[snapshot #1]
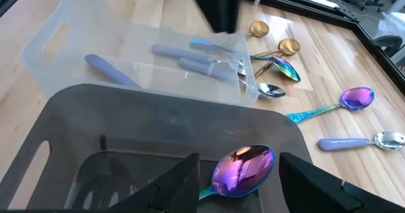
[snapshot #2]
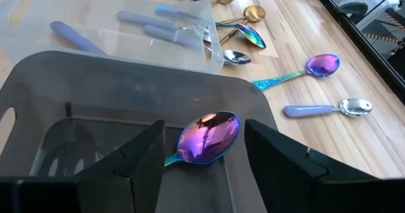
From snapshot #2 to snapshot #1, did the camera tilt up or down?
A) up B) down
A
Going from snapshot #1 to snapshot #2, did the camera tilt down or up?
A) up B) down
B
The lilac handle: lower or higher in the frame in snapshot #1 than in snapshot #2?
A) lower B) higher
A
